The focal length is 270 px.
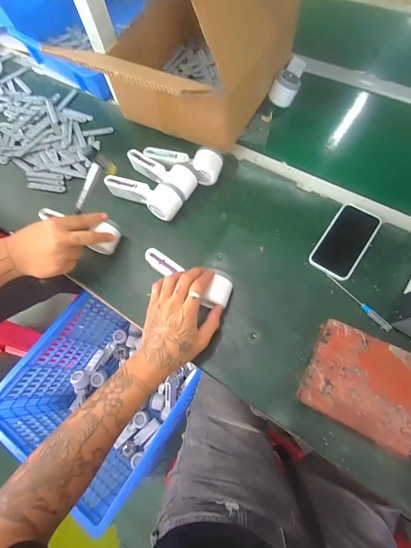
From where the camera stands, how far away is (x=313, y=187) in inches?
21.29

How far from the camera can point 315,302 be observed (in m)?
0.468

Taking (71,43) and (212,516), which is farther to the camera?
(71,43)

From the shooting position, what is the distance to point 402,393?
0.372m

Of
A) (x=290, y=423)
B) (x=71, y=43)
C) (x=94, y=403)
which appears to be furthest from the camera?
(x=71, y=43)

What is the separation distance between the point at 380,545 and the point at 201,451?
13.26 inches

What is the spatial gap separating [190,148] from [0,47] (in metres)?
0.761

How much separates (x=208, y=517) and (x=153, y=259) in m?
0.446

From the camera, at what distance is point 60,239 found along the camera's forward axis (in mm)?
411

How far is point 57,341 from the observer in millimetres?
893

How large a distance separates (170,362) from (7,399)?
0.739 m

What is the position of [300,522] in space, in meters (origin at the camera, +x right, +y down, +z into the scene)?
(0.158, 0.414, 0.447)

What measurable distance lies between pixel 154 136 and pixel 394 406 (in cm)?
69.5

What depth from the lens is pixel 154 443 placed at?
0.720 meters

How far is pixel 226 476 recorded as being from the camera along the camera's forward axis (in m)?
0.502

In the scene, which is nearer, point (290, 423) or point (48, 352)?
point (290, 423)

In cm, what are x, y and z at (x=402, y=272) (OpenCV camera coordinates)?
(34.4, -0.2, 46.9)

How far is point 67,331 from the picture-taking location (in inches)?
36.14

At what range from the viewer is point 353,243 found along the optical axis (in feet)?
1.587

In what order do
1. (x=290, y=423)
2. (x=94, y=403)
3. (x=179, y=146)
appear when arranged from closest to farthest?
(x=94, y=403), (x=290, y=423), (x=179, y=146)

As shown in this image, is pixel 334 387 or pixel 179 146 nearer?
pixel 334 387

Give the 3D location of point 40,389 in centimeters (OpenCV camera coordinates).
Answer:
(-57.6, 40.2, 93.7)

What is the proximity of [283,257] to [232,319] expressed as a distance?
0.153 metres
